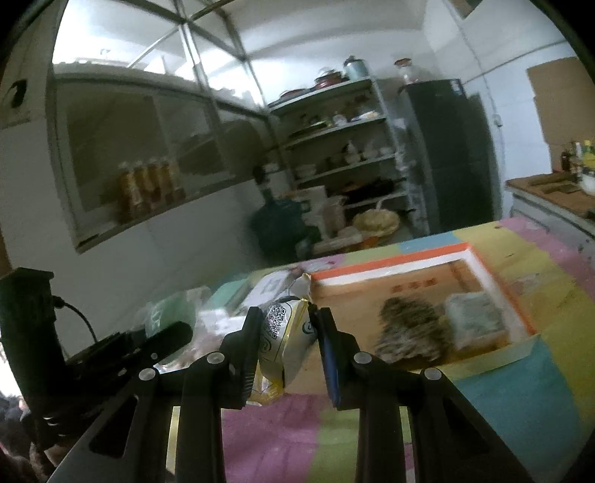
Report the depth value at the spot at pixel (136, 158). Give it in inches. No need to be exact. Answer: 26
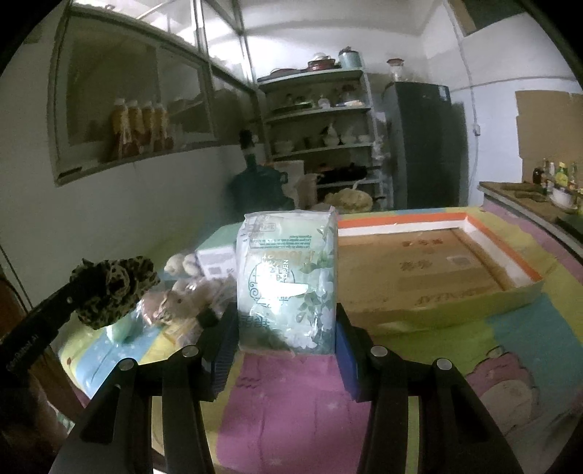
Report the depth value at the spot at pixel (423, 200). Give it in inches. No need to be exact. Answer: 67
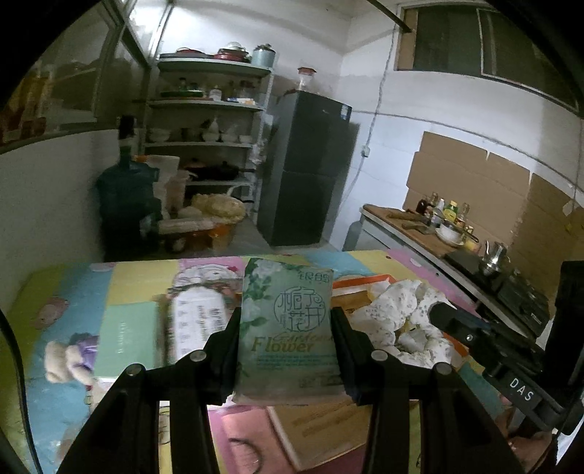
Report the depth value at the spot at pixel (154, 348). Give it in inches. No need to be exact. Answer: 6
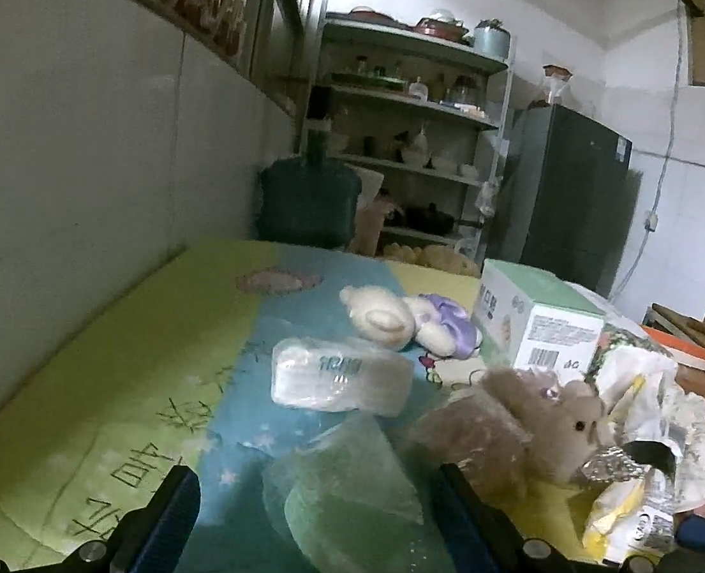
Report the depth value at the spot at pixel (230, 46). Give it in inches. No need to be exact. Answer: 19
